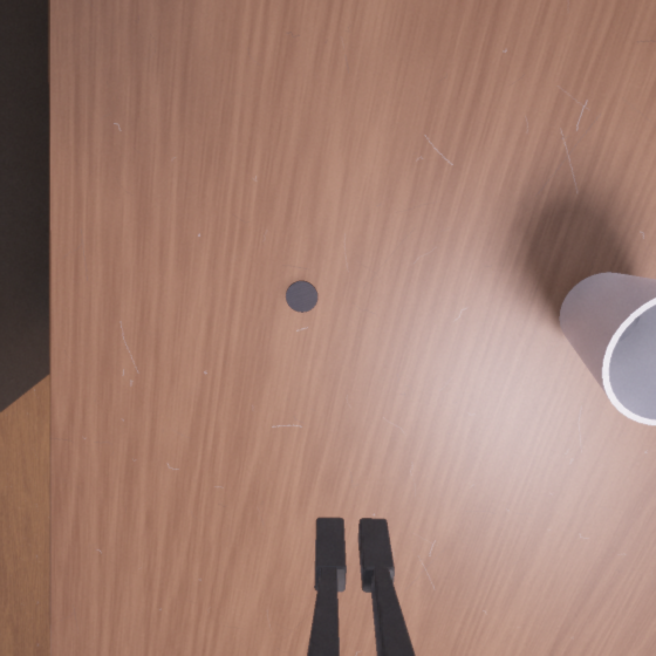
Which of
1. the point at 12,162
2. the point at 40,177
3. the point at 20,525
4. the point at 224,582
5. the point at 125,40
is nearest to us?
the point at 125,40

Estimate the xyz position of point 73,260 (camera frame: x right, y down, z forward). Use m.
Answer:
(-0.163, -0.043, 0.312)

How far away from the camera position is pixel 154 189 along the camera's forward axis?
0.296 metres

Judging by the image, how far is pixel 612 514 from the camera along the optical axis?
37.5cm

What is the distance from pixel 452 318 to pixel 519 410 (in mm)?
87

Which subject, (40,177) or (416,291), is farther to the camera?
(40,177)

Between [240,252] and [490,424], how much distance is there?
0.696 feet

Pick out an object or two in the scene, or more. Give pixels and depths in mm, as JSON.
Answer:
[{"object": "coin", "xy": [301, 296], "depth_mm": 316}, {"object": "cup", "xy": [599, 330], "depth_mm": 259}]

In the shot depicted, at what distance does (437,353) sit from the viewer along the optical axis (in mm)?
331

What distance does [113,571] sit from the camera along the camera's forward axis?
401 mm

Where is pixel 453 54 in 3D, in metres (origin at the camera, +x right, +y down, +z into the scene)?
(0.070, -0.151, 0.269)

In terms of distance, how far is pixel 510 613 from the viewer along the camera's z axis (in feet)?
1.351

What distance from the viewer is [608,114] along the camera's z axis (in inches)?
10.97

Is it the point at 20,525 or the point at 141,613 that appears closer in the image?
the point at 141,613

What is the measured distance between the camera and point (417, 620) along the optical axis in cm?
41.6

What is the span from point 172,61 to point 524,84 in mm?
198

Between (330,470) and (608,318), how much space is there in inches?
8.39

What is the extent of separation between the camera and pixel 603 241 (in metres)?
0.304
